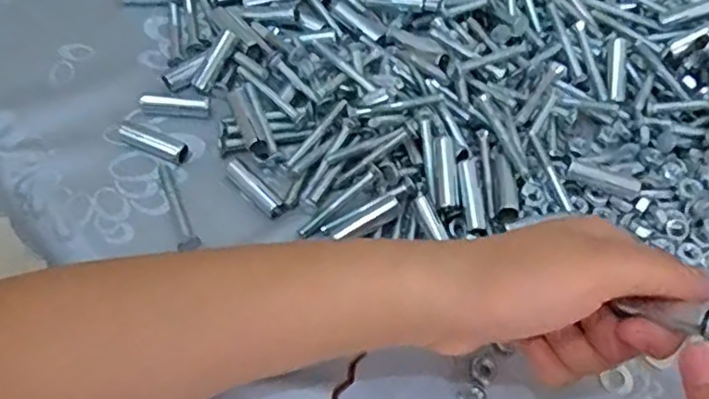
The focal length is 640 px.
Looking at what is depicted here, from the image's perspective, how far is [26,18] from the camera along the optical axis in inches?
16.21

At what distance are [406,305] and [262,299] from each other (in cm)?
5.9

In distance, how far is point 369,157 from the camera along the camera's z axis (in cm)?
35.9

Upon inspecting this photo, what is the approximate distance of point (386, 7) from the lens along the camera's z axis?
0.43 m

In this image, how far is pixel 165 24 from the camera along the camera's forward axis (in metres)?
0.42

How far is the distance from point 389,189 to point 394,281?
11.4 centimetres

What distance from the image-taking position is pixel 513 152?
362mm

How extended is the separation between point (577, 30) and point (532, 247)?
226mm

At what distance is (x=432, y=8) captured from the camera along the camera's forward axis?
0.43 m

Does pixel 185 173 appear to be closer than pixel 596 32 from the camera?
Yes

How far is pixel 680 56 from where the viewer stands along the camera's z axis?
401 millimetres

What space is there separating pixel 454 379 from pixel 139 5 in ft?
1.00

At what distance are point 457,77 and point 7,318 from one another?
26.4 cm

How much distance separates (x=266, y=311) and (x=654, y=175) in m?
0.25

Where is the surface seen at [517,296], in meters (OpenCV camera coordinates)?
(0.058, 0.035, 0.230)

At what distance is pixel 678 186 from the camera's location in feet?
1.22

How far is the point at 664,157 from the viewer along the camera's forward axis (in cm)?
38.0

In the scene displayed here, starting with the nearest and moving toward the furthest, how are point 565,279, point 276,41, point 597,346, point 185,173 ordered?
point 565,279 < point 597,346 < point 185,173 < point 276,41

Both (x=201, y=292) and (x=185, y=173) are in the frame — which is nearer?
(x=201, y=292)

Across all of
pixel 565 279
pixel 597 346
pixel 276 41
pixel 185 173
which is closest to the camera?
pixel 565 279

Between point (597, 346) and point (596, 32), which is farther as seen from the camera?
point (596, 32)

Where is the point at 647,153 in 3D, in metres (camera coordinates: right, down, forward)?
(0.175, -0.027, 0.384)

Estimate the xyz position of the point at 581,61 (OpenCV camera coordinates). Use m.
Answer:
(0.145, -0.088, 0.410)
